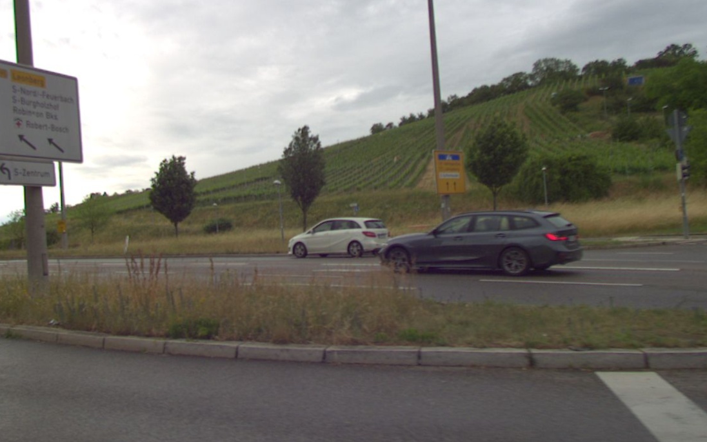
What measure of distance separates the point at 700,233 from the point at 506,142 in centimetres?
996

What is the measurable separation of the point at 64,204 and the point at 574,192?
1654 inches

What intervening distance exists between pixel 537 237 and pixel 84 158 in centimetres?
975

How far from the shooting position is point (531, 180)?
2345 inches

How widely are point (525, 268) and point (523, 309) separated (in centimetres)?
551

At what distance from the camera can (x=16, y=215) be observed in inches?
2509

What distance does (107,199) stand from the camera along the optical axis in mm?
57106

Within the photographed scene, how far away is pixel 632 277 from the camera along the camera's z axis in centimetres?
1370

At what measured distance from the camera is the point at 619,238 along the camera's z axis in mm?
14308

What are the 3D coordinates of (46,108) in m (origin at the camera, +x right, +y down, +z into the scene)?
(-6.15, -2.21, 12.18)

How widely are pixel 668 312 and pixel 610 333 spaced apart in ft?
4.45

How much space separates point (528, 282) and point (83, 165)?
937cm

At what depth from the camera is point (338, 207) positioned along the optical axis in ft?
229

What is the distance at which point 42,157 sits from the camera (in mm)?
11963

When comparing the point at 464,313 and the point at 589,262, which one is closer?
the point at 464,313

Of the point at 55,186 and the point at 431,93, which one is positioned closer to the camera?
the point at 55,186

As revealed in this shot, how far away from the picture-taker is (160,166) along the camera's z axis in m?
49.7

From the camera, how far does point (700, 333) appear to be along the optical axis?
708 cm

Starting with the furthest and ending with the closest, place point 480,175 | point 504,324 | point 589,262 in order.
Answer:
point 480,175 → point 589,262 → point 504,324

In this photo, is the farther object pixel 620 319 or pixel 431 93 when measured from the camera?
pixel 431 93

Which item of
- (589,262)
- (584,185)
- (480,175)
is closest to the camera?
(589,262)

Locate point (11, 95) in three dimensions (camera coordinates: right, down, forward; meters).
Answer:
(-6.47, -2.32, 11.42)

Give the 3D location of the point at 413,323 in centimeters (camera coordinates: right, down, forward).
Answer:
(69, 122, 803)
